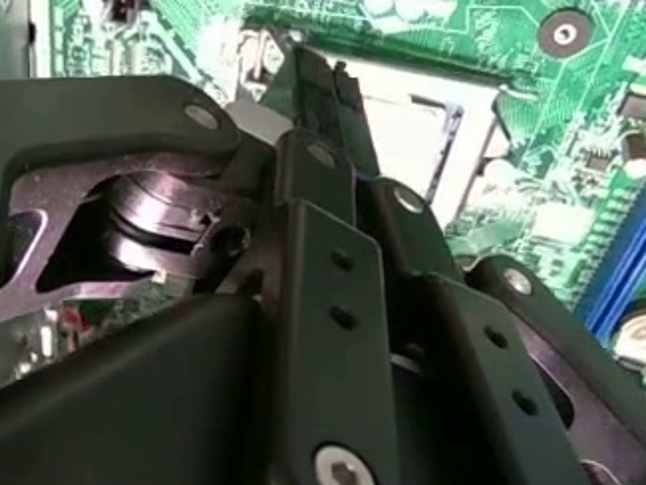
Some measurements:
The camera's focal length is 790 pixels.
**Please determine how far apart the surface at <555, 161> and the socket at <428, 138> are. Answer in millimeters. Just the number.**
35

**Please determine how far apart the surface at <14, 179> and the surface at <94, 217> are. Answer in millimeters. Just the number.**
30

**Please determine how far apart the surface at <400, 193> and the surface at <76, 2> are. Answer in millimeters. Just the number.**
107

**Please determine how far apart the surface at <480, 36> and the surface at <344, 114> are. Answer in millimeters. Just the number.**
53

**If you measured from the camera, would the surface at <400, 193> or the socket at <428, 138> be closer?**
surface at <400, 193>

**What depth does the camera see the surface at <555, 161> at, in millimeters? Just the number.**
211

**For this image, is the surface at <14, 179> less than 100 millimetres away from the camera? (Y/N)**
Y

